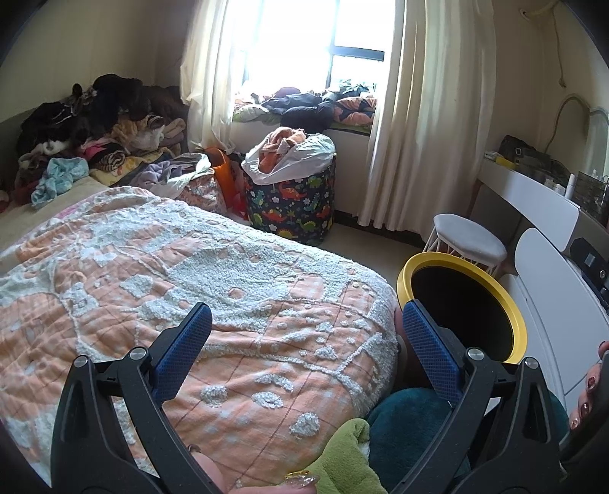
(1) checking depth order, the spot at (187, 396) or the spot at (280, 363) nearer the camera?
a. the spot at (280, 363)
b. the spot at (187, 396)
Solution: b
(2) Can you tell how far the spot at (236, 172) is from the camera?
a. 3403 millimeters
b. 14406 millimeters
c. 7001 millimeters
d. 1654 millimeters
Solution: d
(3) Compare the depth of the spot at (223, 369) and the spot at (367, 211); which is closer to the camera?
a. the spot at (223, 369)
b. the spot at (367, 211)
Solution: a
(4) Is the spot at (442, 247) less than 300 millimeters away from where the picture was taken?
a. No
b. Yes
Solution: a
